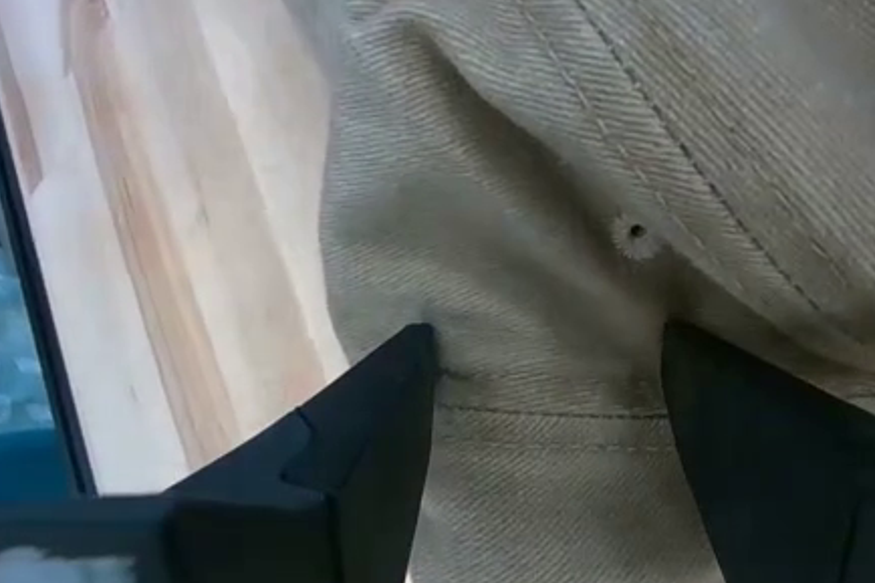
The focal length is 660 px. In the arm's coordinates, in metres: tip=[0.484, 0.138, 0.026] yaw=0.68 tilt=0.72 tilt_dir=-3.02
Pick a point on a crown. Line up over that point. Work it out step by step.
Crown: pixel (583, 293)
Where the gripper would land: (564, 363)
Error right in the image ≈ 0.003 m
Error up in the image ≈ 0.012 m
Image right, in the arm's axes = (cos(yaw), sin(yaw)) = (cos(0.68), sin(0.68)) = (0.778, 0.629)
Image up, in the arm's axes = (-sin(yaw), cos(yaw)) = (-0.629, 0.778)
Move = error right · image right + error up · image up = 0.003 · (0.778, 0.629) + 0.012 · (-0.629, 0.778) = (-0.005, 0.011) m
Target = tip + move = (0.484, 0.138) + (-0.005, 0.011) = (0.479, 0.149) m
Length of the move = √((-0.005)² + 0.011²) = 0.012 m
Lined up to begin with (within 0.02 m)? 0.012 < 0.02, so yes
